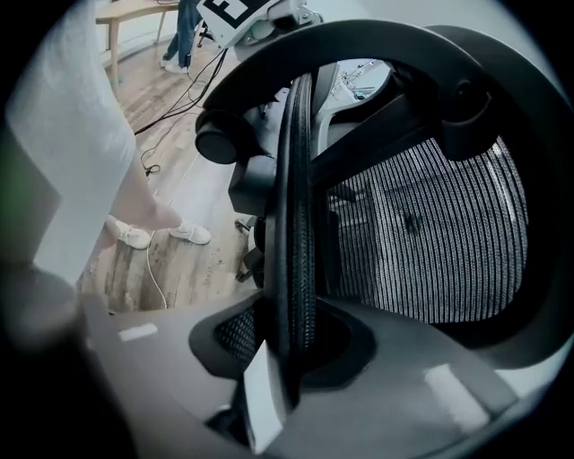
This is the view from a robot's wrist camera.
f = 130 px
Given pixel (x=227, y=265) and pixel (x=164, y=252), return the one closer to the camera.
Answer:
pixel (x=164, y=252)
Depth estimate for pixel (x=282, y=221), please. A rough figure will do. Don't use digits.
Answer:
nine centimetres
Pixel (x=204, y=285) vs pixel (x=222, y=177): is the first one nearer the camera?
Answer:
yes
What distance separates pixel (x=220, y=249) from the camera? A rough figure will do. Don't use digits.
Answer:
eighty-nine centimetres
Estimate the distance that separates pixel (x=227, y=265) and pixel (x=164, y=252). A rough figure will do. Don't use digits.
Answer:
forty-two centimetres
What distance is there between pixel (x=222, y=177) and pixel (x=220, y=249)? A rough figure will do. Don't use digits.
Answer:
fifty-seven centimetres
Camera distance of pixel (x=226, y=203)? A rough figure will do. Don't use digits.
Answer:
ninety-eight centimetres
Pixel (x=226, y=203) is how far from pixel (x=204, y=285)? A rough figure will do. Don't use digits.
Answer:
sixty-one centimetres
